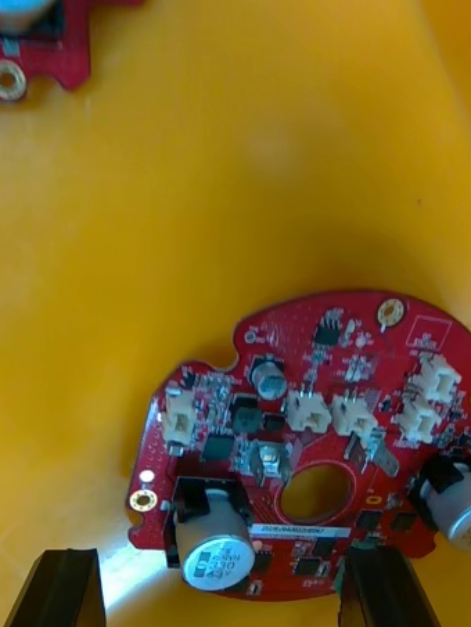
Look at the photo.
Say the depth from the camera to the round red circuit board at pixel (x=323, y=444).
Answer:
12.8 cm
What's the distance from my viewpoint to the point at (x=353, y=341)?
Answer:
11.9 cm
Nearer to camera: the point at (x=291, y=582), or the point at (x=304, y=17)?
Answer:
The point at (x=304, y=17)
